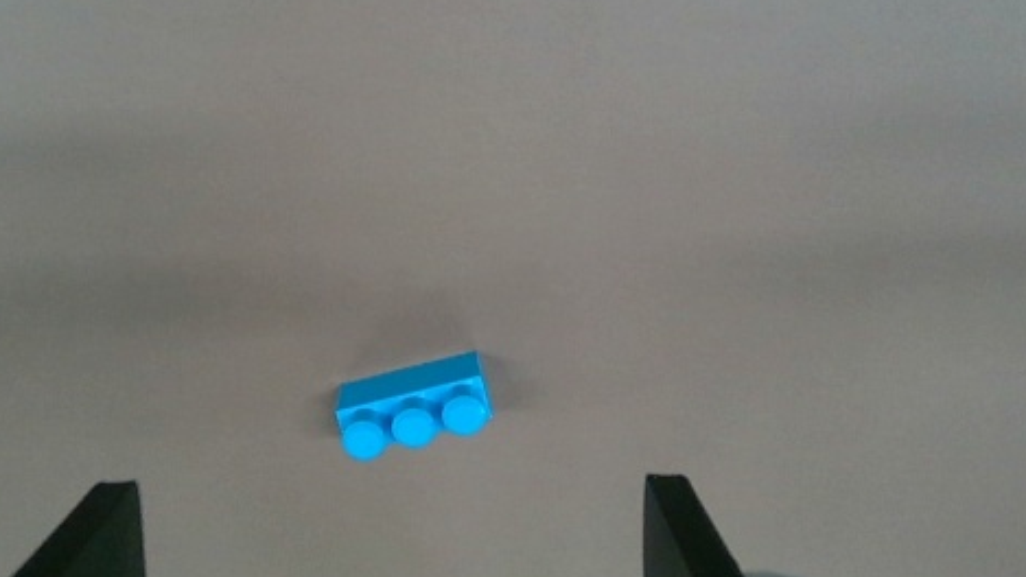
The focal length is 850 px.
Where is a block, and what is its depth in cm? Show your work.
Pixel: (403, 405)
Edges: (340, 425), (487, 389)
Apparent size = sqrt((487 - 340)^2 + (425 - 389)^2) = 151 px
Real size ≈ 9.3 cm
Distance from the camera = focal length * real size / apparent size = 850 * 9.3 / 151 = 52.4 cm
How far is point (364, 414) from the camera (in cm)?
52.4
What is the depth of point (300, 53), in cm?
51.2
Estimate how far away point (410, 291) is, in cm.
54.9
